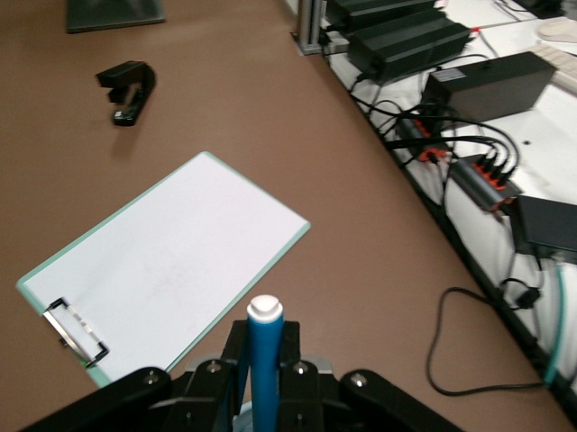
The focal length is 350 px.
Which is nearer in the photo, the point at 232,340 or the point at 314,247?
the point at 232,340

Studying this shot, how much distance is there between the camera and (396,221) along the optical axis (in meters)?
0.504

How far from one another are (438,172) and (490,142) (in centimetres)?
8.8

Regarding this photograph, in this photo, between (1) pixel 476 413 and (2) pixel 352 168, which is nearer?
(1) pixel 476 413

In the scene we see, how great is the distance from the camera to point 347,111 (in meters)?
0.646

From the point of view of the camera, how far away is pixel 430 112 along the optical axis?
0.570 meters

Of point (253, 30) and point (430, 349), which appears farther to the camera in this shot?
point (253, 30)

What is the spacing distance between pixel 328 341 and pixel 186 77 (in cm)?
56.1

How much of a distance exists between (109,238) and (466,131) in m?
0.605

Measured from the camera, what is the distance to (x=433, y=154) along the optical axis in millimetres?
569

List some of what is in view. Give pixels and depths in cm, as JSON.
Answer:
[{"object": "blue marker", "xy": [266, 355], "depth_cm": 15.0}]

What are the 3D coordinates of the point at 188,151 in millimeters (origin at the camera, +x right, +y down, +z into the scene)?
(-165, -107, 565)

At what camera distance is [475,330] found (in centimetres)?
41.5

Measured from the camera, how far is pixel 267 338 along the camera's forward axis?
0.147 metres

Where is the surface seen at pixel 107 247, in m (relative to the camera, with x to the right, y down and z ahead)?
(-0.239, 0.040, 0.454)

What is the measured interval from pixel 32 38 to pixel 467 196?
91.7cm

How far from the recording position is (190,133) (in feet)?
1.935

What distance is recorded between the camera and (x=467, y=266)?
1.551ft
